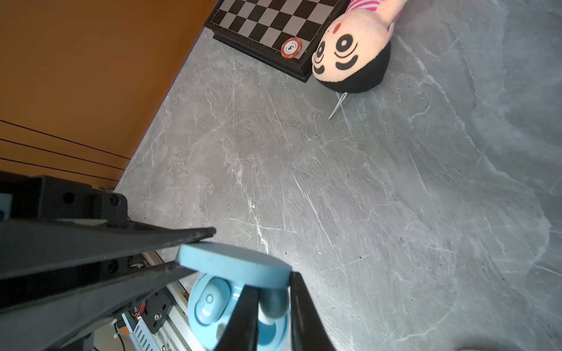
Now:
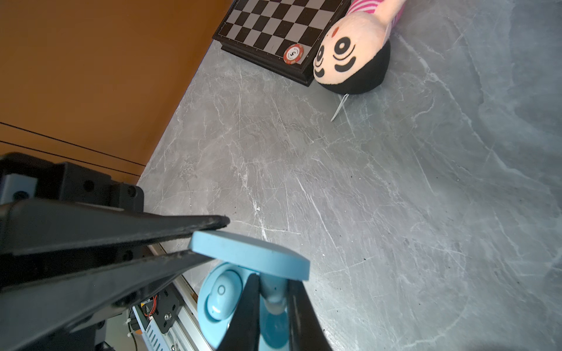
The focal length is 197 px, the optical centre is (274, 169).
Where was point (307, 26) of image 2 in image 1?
[306, 20]
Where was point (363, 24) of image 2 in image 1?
[366, 22]
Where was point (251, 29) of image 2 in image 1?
[246, 19]
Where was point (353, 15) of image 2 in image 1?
[355, 12]
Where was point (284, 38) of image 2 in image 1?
[282, 30]
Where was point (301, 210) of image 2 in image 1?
[297, 208]
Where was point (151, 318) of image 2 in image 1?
[139, 318]
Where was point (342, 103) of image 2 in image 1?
[340, 102]
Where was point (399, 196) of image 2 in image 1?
[395, 196]
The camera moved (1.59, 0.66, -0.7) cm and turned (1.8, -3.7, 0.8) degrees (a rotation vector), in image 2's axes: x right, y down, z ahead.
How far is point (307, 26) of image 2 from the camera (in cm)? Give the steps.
In image 1: (306, 20)
Lens distortion: small, but non-square pixels can throw off triangulation
Estimated depth ≈ 37.9 cm
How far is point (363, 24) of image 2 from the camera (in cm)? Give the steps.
In image 1: (366, 22)
Lens distortion: small, but non-square pixels can throw off triangulation
Estimated depth ≈ 26.4 cm
